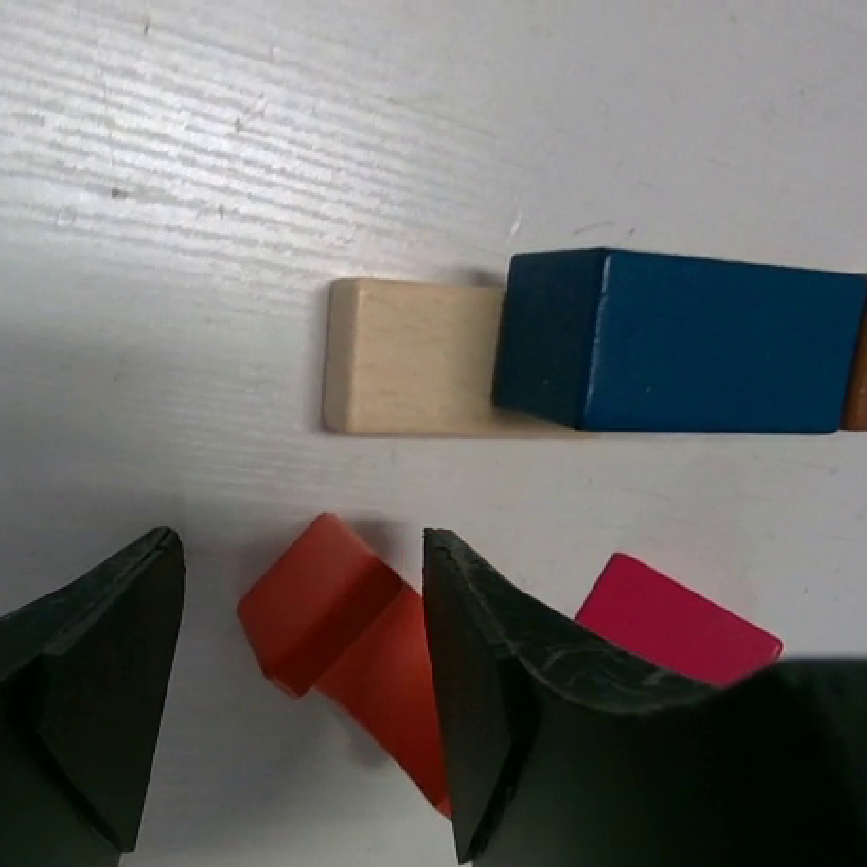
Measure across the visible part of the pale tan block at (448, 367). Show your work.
Physical size ≈ 2.9 cm
Opposite edges: (447, 434), (450, 286)
Size in pixels = √((450 - 447)² + (434 - 286)²) = 148 px
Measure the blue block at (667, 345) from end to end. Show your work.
Physical size ≈ 6.4 cm
Opposite edges: (501, 329), (850, 364)
Size in pixels = √((850 - 501)² + (364 - 329)²) = 351 px
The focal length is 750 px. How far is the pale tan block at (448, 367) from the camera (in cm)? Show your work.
Depth = focal length · physical size / size in pixels = 750 · 2.9 / 148 = 14.7 cm
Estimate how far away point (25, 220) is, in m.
0.13
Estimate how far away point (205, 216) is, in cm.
13.9
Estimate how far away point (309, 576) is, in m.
0.15
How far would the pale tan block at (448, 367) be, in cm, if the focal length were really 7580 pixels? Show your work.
Depth = focal length · physical size / size in pixels = 7580 · 2.9 / 148 = 148.5 cm
